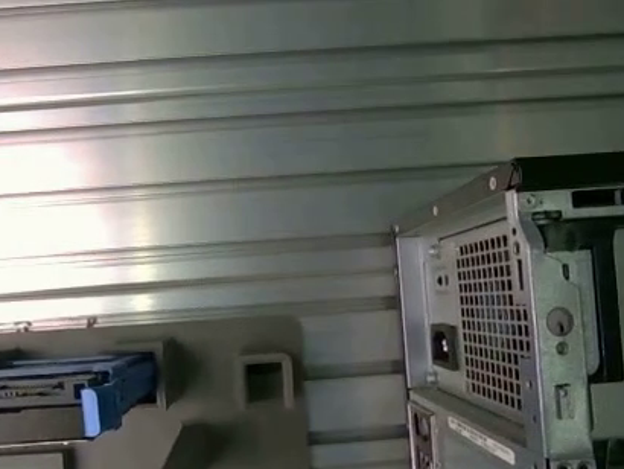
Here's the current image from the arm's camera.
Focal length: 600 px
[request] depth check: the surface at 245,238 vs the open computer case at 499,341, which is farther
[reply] surface at 245,238
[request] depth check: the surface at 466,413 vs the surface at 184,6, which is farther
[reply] surface at 184,6
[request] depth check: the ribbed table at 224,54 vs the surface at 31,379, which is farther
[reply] ribbed table at 224,54
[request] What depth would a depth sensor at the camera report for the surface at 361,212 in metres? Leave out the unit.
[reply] 0.385
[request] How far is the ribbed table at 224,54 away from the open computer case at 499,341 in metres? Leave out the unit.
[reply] 0.243
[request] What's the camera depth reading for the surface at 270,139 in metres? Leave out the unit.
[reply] 0.384
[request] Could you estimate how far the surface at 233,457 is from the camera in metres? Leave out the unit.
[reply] 0.353
